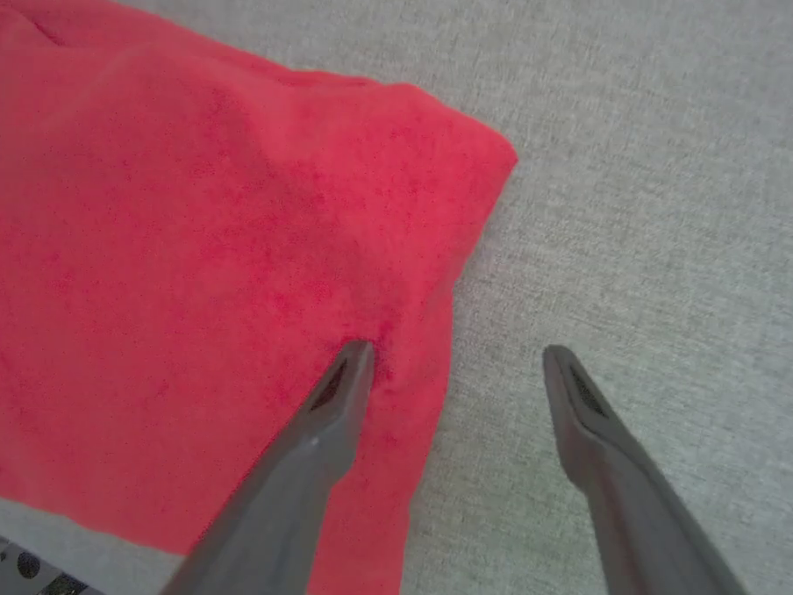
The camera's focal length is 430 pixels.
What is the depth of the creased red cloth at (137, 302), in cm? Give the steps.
Actual size ≈ 16.0 cm
Edge pixels: (77, 520), (210, 41)
Size in pixels = √((210 − 77)² + (520 − 41)²) = 497 px
Distance = focal length × actual size / size in pixels = 430 × 16.0 / 497 = 13.8 cm
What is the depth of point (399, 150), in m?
0.113
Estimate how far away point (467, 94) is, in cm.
13.2
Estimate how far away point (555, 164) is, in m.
0.127
